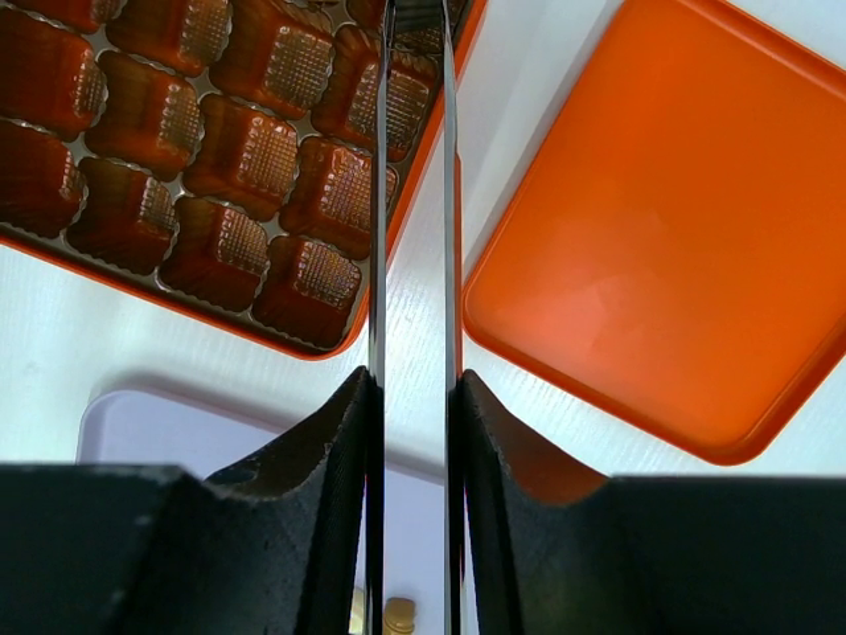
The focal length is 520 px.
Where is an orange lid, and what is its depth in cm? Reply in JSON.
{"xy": [658, 271], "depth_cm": 26.2}
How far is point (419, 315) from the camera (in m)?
0.277
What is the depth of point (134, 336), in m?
0.289
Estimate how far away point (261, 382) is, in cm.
29.3
